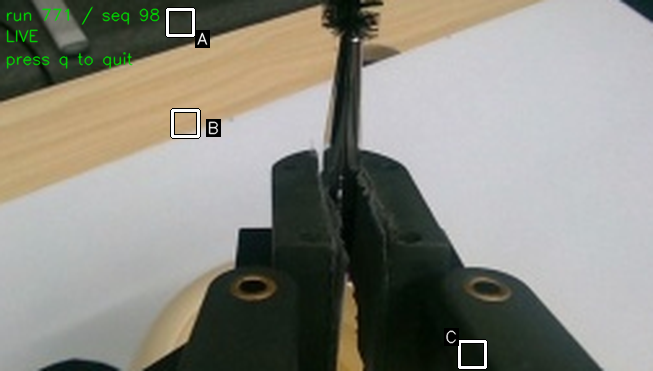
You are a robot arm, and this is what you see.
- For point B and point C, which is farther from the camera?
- Looks like point B.
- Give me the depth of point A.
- Looks like 5 ft.
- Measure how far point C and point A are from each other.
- Roughly 5 ft in a straight line.
